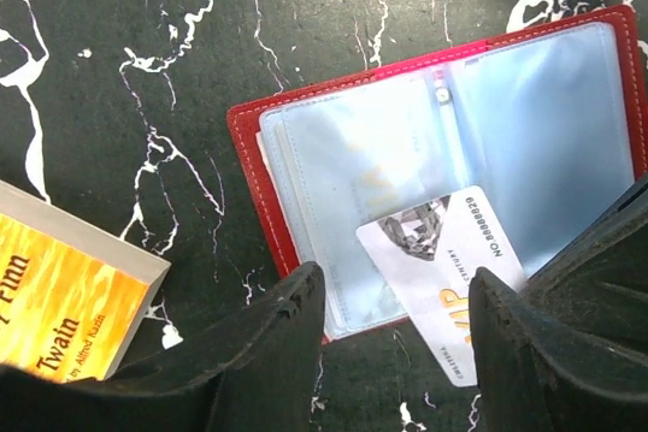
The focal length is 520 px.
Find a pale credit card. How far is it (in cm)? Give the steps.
Position in the image: (442, 240)
Edge pixels: (407, 312), (509, 246)
Span in the image = sqrt((509 - 407)^2 + (312 - 246)^2) = 121 px
True span ≈ 4.9 cm
Depth = focal length * true span / span in the image = 520 * 4.9 / 121 = 21.1 cm
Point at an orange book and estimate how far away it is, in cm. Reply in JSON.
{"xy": [30, 289], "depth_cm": 18.6}
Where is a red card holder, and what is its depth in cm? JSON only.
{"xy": [619, 17], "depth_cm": 19.9}
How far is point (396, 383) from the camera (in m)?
0.236
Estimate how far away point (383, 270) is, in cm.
20.6
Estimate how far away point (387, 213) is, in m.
0.200
